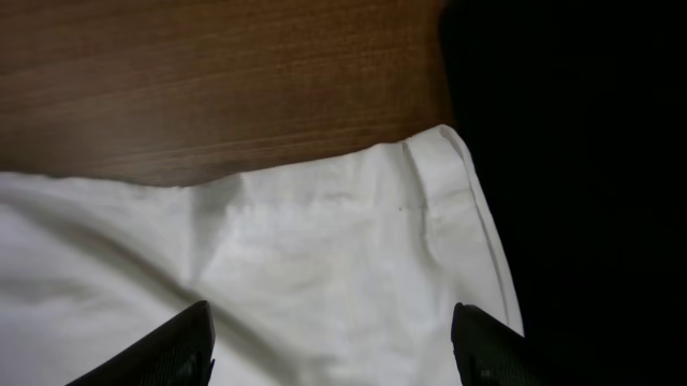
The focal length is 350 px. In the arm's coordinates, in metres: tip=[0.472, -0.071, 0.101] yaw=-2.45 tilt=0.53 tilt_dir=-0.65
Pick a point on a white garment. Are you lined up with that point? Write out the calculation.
White garment: at (333, 250)
Where the gripper would land: (364, 270)
Error right in the picture: about -0.018 m
Error up in the picture: about 0.011 m
Picture right, in the arm's axes = (cos(yaw), sin(yaw)) = (cos(-2.45), sin(-2.45)) = (-0.770, -0.638)
Picture up, in the arm's axes = (-sin(yaw), cos(yaw)) = (0.638, -0.770)
Move = error right * picture right + error up * picture up = -0.018 * (-0.770, -0.638) + 0.011 * (0.638, -0.770) = (0.021, 0.003) m
Target = tip + move = (0.472, -0.071) + (0.021, 0.003) = (0.493, -0.068) m
Length of the move = sqrt(0.021^2 + 0.003^2) = 0.021 m
Lined up (within 0.02 m)? 0.021 >= 0.02, so no
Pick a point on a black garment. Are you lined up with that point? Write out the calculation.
Black garment: at (561, 65)
Where the gripper would land: (364, 270)
Error right in the picture: about 0.103 m
Error up in the picture: about 0.108 m
Picture right, in the arm's axes = (cos(yaw), sin(yaw)) = (cos(-2.45), sin(-2.45)) = (-0.770, -0.638)
Picture up, in the arm's axes = (-sin(yaw), cos(yaw)) = (0.638, -0.770)
Move = error right * picture right + error up * picture up = 0.103 * (-0.770, -0.638) + 0.108 * (0.638, -0.770) = (-0.010, -0.149) m
Target = tip + move = (0.472, -0.071) + (-0.010, -0.149) = (0.462, -0.220) m
Length of the move = sqrt((-0.010)^2 + (-0.149)^2) = 0.149 m
Lined up (within 0.02 m)? 0.149 >= 0.02, so no
